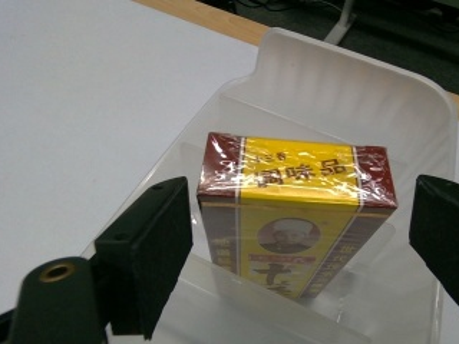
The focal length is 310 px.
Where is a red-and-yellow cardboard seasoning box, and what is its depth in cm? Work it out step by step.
Position in the image: (297, 197)
Endpoints: (201, 210), (380, 226)
Apparent span = √((380 - 201)² + (226 - 210)²) = 180 px
Physical span ≈ 5.8 cm
Distance = focal length × physical span / apparent span = 310 × 5.8 / 180 = 10.0 cm
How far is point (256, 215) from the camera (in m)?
0.100
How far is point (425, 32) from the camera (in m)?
1.651
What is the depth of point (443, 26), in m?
1.712
